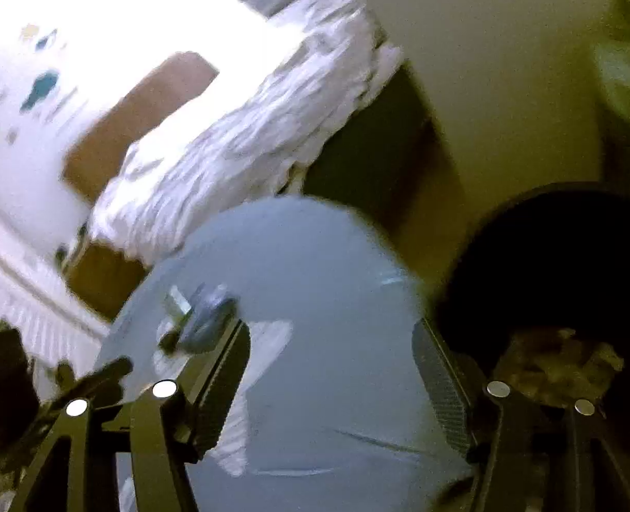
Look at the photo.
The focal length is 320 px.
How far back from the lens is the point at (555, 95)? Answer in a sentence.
That's 357 mm.
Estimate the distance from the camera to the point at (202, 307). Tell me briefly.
353 mm from the camera.
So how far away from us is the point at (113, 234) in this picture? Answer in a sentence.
The point at (113, 234) sits about 1708 mm away.
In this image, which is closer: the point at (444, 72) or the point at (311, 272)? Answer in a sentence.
I'd say the point at (311, 272).
